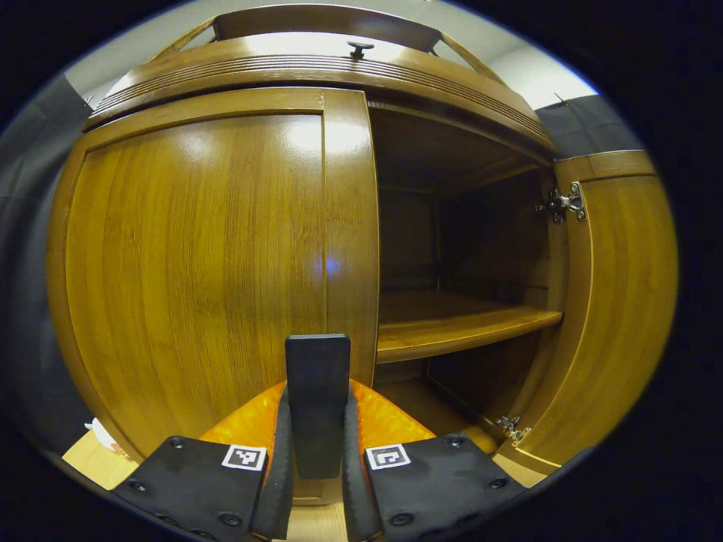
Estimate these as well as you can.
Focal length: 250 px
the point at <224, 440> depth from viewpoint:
61 mm
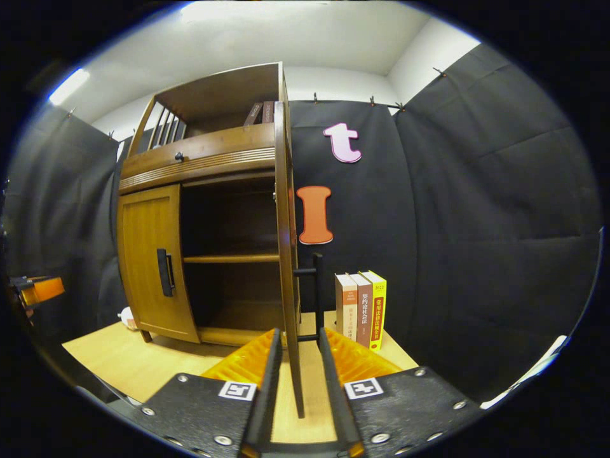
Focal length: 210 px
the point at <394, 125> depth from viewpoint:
1013 mm
